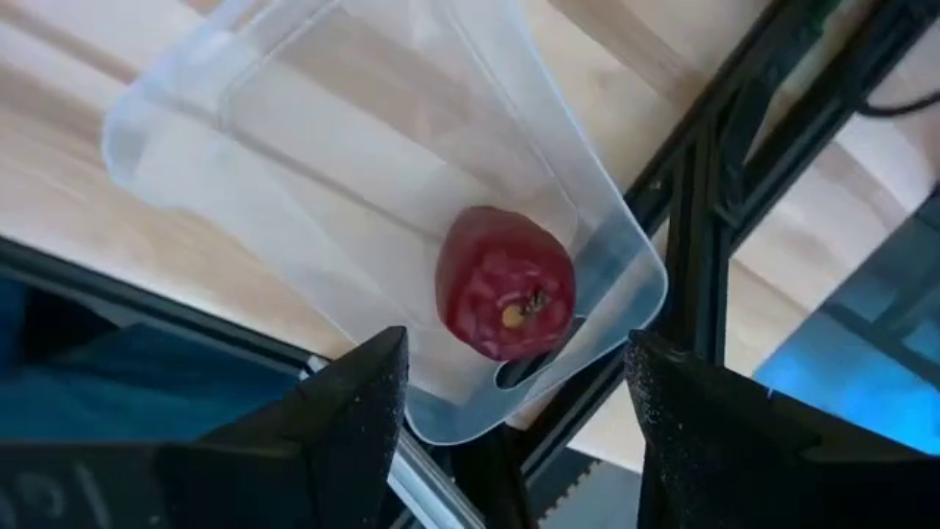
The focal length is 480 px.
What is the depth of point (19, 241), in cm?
23.0
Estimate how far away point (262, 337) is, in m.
0.277
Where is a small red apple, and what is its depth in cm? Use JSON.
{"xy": [505, 300], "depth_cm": 19.4}
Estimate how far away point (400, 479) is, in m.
0.250
